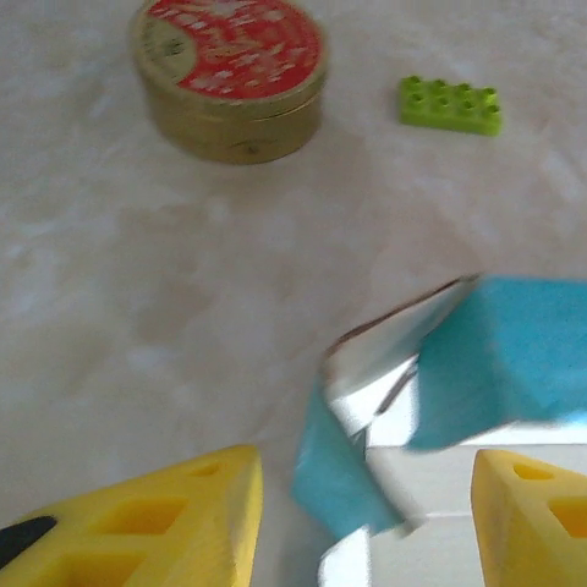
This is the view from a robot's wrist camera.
How far from the tips of my gripper is the gold tin located at (231,70)? Give it in centimeters. Tell me briefly.
=> Approximately 20.9 cm.
lateral offset of the green brick located at (435,104) from the gripper fingers? Give it in centimeters. Tell me briefly.
=> Looks like 4.0 cm to the right.
In the gripper's own coordinates, how far up or down is the green brick located at (435,104) from its approach axis? Give it in centimeters. Tell me briefly.
=> Nudge it 5.0 cm up.
How far ahead, along the approach direction, is the green brick located at (435,104) from the gripper fingers? Give it in centimeters. Tell me briefly.
=> Approximately 23.7 cm.
